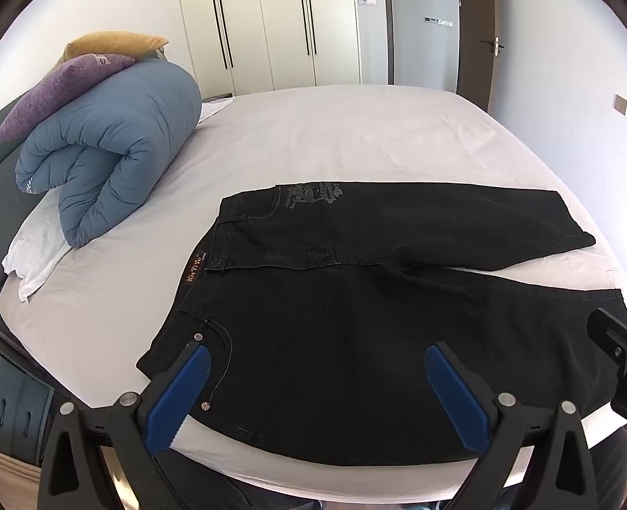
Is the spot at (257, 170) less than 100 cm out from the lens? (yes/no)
Yes.
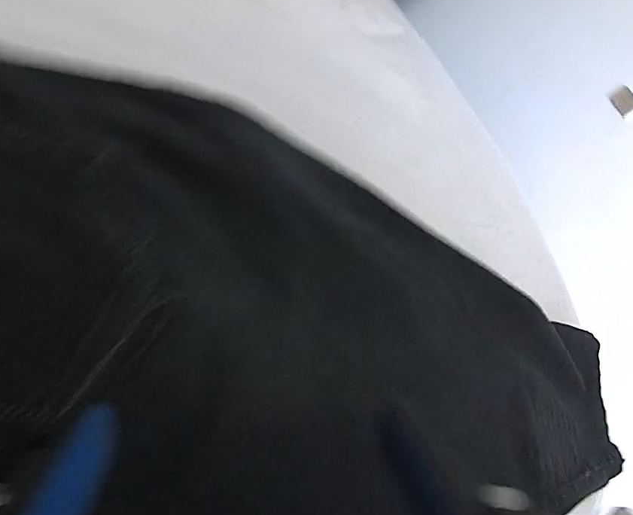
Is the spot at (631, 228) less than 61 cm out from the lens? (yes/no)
No.
